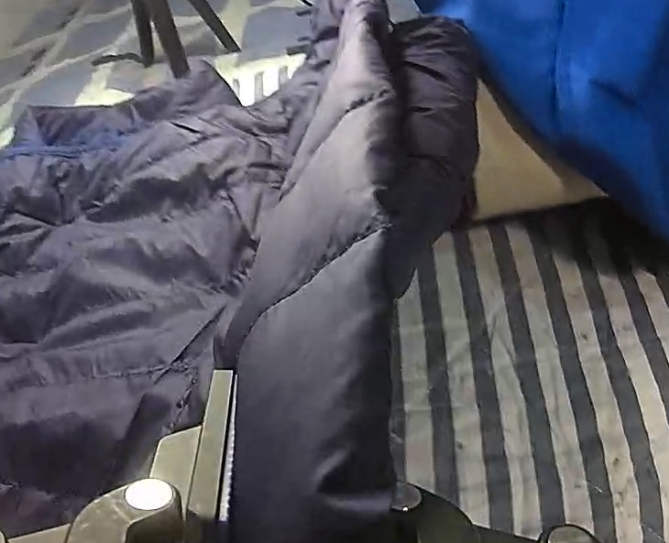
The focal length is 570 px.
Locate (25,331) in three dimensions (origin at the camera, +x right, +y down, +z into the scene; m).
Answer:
(-0.178, 0.037, 0.294)

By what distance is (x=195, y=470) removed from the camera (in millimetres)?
87

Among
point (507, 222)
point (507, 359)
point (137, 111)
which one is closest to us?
point (507, 359)

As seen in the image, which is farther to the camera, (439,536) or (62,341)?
(62,341)

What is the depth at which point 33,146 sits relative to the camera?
0.399 metres

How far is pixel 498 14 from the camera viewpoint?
0.248 metres

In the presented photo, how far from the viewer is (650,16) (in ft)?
0.700

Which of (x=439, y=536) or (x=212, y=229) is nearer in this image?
(x=439, y=536)

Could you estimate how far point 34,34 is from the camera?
768mm

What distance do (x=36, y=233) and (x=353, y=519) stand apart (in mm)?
343

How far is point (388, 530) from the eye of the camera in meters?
0.076

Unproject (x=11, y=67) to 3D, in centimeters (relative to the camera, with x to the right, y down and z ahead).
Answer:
(-46.5, -29.7, 69.2)

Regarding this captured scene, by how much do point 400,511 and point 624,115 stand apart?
200 millimetres

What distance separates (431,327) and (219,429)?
189mm

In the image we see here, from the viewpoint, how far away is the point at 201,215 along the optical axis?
0.322 metres

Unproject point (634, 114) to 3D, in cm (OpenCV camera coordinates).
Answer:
(13.0, -6.3, 21.1)

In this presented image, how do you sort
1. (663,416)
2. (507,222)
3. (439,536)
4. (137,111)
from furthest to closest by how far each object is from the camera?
(137,111) > (507,222) > (663,416) > (439,536)

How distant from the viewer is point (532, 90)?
0.772 ft

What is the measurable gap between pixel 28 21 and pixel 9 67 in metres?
0.211

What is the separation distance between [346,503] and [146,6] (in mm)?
501

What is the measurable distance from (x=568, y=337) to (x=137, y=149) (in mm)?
303

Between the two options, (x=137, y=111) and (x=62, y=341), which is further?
(x=137, y=111)

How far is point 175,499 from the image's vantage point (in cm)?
7.7
